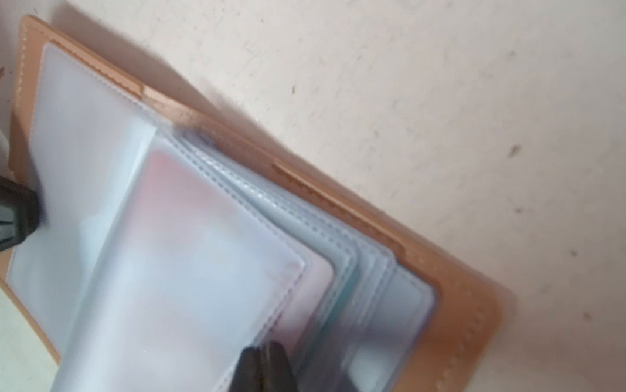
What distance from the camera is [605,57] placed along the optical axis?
76 mm

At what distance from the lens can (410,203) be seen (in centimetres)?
9.3

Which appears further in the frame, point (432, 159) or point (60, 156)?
point (60, 156)

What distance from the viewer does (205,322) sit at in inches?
4.31

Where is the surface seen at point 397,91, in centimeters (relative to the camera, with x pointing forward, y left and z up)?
(8.8, -1.8, 2.2)

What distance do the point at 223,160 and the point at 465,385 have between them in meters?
0.07

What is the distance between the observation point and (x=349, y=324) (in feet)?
0.32

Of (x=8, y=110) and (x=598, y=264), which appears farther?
(x=8, y=110)

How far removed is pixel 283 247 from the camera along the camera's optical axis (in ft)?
0.32

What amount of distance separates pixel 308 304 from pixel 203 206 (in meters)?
0.04

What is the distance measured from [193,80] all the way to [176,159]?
0.02 m

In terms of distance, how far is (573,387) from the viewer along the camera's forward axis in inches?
3.53

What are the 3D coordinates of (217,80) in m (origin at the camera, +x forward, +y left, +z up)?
(0.102, 0.026, 0.029)

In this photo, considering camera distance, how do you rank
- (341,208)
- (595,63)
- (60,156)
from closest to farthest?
1. (595,63)
2. (341,208)
3. (60,156)

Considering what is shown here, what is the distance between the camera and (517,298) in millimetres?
90

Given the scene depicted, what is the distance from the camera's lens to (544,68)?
7.9 cm

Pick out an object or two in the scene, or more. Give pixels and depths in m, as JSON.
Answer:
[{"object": "pale card", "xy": [196, 267], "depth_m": 0.107}, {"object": "lifted sleeve", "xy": [148, 340], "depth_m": 0.117}]
